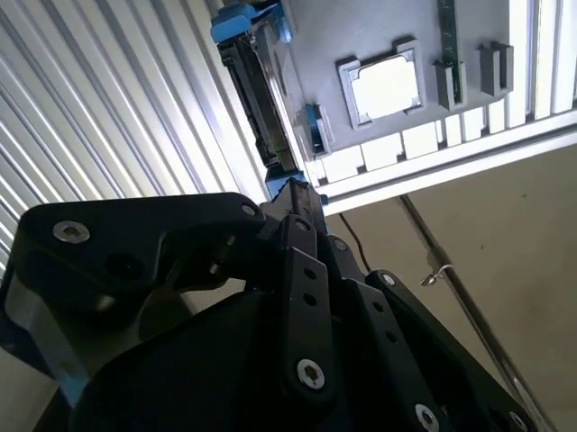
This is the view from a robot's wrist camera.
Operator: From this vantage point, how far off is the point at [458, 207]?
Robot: 1255 mm
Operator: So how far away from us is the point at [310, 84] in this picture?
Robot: 298 mm
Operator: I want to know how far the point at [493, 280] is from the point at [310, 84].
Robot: 1461 mm
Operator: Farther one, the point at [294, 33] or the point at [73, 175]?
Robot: the point at [73, 175]
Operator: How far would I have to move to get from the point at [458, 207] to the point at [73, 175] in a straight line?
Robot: 1217 mm
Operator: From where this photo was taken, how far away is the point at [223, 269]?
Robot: 108 mm
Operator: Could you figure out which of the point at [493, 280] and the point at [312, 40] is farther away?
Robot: the point at [493, 280]
